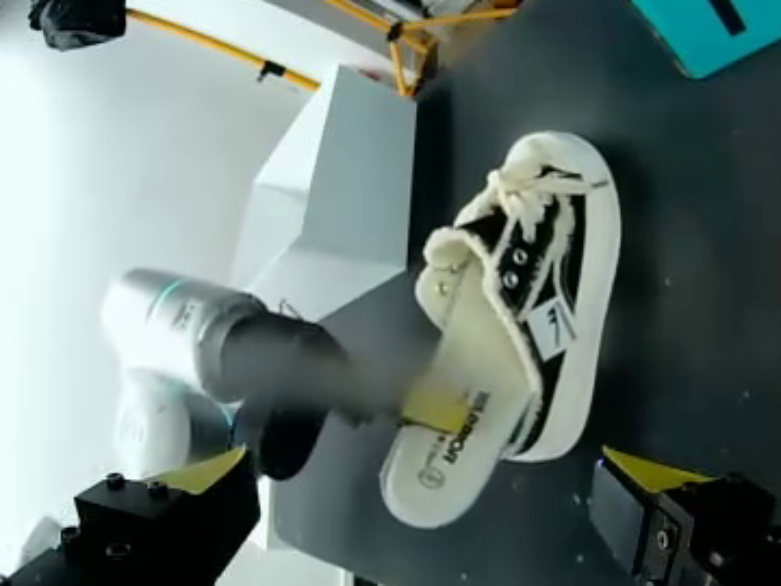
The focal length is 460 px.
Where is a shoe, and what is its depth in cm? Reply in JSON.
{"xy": [515, 287], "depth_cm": 27.4}
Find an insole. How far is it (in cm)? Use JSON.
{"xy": [437, 472], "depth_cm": 26.5}
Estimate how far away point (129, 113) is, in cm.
147.9
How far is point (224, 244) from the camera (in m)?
1.66
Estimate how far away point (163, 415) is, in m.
0.35
